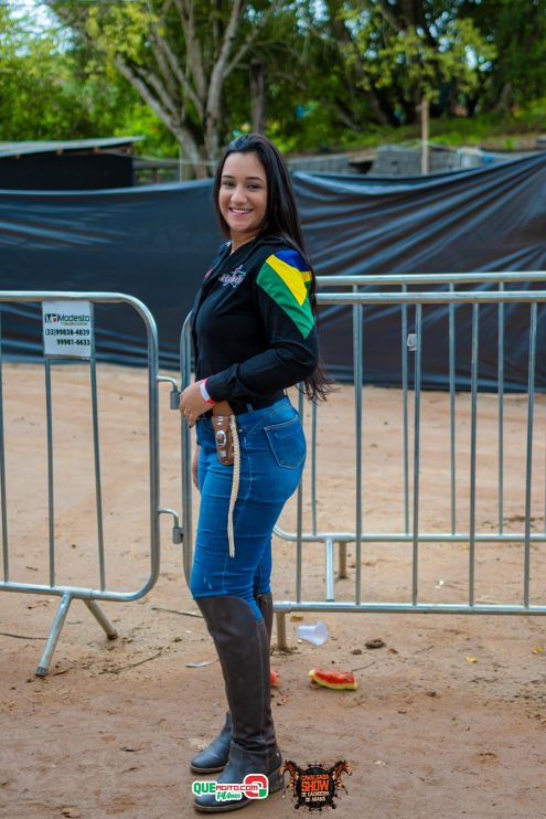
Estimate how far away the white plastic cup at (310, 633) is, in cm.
451.6
